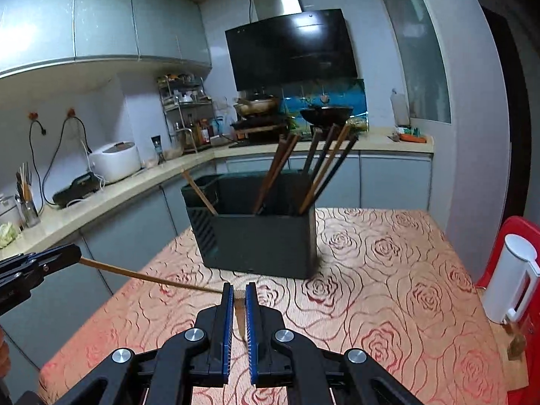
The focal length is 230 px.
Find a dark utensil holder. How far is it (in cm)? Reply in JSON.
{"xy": [273, 242], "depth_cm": 35.5}
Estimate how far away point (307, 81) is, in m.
1.31
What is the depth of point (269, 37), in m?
1.13
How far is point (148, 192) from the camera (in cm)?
92.2
